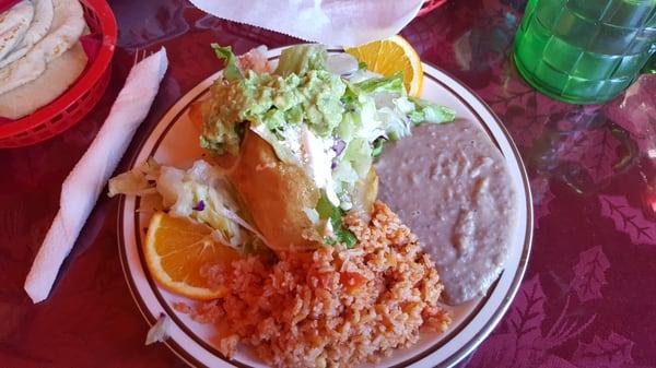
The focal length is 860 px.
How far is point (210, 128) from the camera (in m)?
0.53
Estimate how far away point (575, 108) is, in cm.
63.6
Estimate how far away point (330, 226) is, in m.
0.52
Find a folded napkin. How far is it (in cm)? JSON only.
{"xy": [95, 170], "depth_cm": 57.9}
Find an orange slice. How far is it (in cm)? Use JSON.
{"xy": [184, 256], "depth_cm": 53.7}
